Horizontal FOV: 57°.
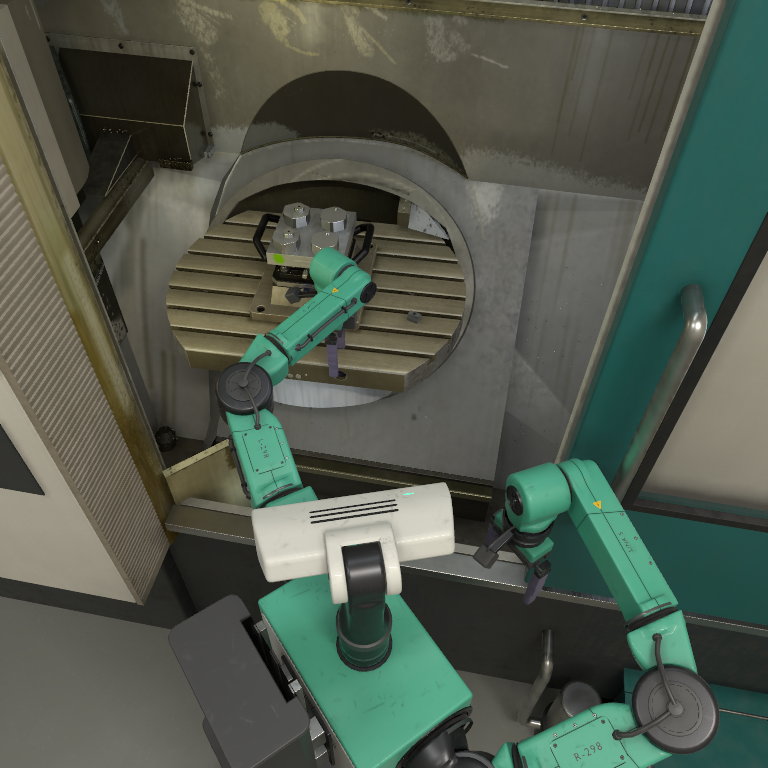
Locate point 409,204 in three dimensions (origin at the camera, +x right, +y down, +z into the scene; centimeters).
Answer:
(6.2, -43.8, 172.0)

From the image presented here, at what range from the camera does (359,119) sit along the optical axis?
1.688 meters

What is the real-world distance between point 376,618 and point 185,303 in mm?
1008

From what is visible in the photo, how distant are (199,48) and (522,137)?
75.8 cm

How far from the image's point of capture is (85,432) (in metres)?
1.054

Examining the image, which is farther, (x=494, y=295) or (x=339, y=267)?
(x=494, y=295)

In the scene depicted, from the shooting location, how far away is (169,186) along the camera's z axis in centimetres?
183.1

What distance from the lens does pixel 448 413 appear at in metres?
1.752

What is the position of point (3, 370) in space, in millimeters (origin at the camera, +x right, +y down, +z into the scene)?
(-465, -16, 862)

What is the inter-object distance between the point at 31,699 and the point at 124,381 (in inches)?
46.14

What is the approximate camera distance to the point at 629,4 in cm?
141.4

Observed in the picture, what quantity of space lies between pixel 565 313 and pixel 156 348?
1115 mm

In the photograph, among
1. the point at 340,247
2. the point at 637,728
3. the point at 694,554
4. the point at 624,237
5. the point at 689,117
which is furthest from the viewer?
the point at 624,237

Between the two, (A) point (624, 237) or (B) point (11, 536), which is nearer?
(B) point (11, 536)

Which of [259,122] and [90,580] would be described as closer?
[90,580]

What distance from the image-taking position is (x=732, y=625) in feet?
4.172

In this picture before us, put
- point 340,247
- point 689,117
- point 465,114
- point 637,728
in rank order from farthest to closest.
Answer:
point 465,114, point 340,247, point 637,728, point 689,117

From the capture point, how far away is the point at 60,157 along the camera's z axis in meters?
1.411

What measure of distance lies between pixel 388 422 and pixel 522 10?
3.139 feet

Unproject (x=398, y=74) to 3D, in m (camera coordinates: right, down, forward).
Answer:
(0.032, -0.681, 1.553)

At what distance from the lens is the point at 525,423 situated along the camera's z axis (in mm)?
1880

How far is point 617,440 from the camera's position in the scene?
96.1 centimetres

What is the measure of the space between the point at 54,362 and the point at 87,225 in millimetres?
694
